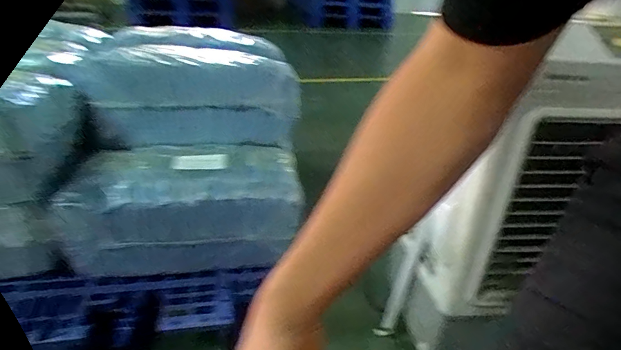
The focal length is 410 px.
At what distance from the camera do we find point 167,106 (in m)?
1.115

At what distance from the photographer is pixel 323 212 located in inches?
12.86

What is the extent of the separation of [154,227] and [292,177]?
0.366m

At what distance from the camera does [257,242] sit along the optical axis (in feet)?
3.499

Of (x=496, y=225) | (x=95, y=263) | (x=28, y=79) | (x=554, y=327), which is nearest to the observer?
(x=554, y=327)

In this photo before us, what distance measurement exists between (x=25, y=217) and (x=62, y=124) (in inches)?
8.73

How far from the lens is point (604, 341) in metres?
0.398

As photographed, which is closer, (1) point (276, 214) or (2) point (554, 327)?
(2) point (554, 327)

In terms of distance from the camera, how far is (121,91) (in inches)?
42.48

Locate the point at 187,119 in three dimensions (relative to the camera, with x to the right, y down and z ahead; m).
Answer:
(-0.338, -0.152, 1.135)

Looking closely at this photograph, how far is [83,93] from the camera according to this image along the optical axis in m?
1.032

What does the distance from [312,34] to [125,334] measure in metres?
1.793

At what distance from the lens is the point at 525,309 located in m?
0.446

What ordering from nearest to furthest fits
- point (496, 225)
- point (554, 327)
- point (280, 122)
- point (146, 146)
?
point (554, 327) → point (496, 225) → point (146, 146) → point (280, 122)

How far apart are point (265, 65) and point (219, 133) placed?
0.234 metres

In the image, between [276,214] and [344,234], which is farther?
[276,214]

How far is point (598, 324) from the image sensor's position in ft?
1.327

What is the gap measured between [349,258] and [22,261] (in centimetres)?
95.1

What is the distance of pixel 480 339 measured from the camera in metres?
0.905

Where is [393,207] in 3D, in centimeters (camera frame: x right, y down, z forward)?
(6.3, 2.5, 31.8)

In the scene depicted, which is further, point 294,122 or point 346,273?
point 294,122

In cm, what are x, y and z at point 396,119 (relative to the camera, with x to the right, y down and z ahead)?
(6.3, -4.1, 30.5)

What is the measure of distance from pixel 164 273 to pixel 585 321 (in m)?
0.901
